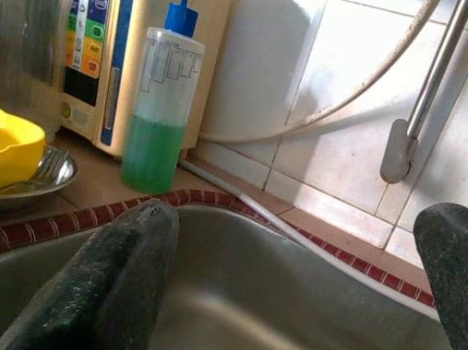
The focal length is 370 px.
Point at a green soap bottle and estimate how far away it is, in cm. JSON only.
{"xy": [174, 55], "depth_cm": 36.7}
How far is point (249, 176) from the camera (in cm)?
55.4
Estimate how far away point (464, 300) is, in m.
0.077
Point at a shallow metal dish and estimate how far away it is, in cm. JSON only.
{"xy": [21, 198], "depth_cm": 27.6}
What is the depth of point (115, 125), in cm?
42.0
